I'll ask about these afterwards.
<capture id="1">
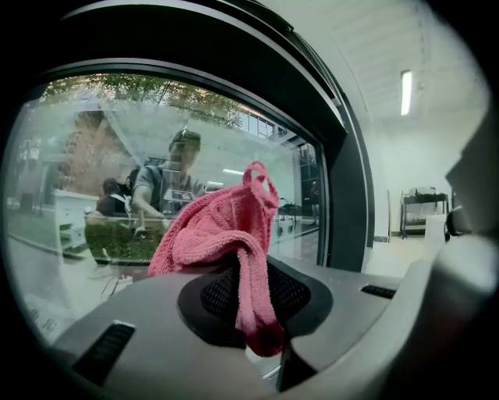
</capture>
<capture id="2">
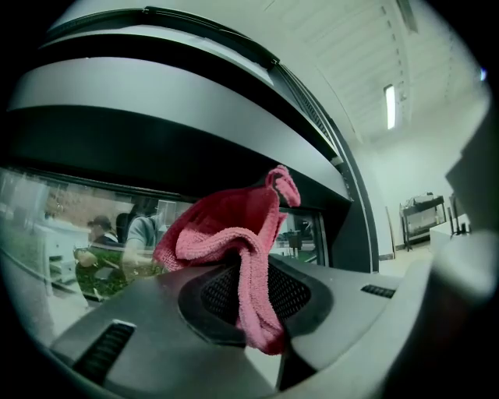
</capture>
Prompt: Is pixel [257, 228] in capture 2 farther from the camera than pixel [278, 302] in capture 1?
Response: Yes.

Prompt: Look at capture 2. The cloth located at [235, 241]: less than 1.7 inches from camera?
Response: No.

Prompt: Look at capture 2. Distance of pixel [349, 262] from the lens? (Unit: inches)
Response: 7.4 inches.

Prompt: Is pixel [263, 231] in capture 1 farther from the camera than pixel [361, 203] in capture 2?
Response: No.

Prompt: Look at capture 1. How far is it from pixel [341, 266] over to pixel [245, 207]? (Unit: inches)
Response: 12.5 inches.

